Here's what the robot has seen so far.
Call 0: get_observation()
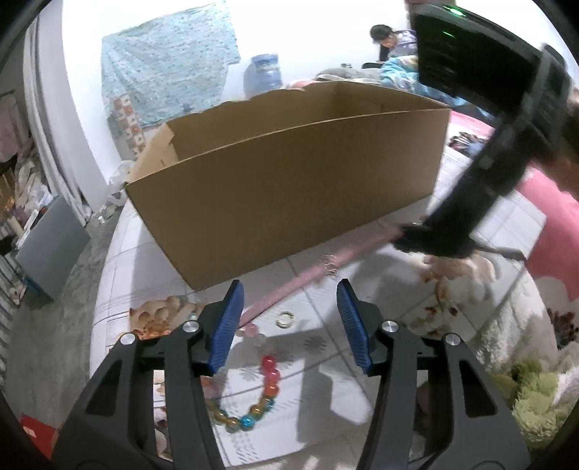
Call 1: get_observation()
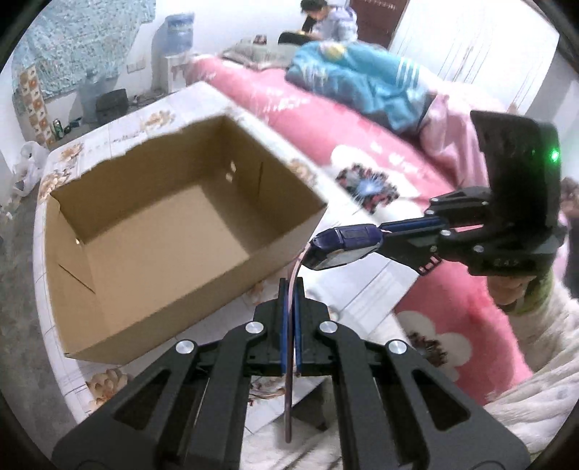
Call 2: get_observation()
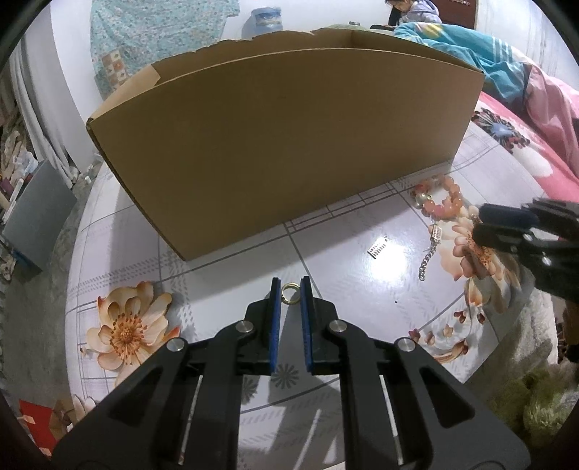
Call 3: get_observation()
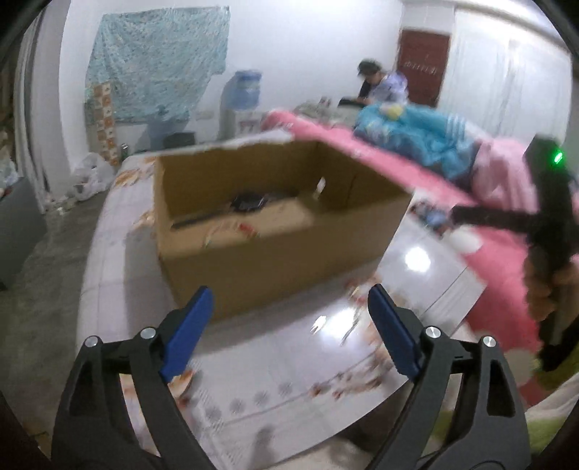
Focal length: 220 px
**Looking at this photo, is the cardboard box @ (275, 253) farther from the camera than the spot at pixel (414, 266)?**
No.

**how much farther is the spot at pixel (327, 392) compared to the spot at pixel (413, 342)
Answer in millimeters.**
About 103 mm further away.

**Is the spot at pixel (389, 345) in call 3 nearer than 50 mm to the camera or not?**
No.

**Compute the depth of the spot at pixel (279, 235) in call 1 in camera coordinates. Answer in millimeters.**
Looks like 325 mm.

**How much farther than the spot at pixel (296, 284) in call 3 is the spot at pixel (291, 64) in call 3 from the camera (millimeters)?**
I'd say 1542 mm.

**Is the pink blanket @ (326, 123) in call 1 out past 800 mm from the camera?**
No.

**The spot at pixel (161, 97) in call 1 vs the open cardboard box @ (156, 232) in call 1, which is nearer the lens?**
It's the open cardboard box @ (156, 232) in call 1.

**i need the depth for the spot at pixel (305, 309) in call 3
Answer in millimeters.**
I'd say 244 mm.

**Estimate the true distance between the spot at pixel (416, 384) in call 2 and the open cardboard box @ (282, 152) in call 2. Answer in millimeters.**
Straight line: 112 mm.

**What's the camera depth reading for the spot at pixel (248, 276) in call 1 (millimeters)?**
The spot at pixel (248, 276) in call 1 sits about 221 mm away.

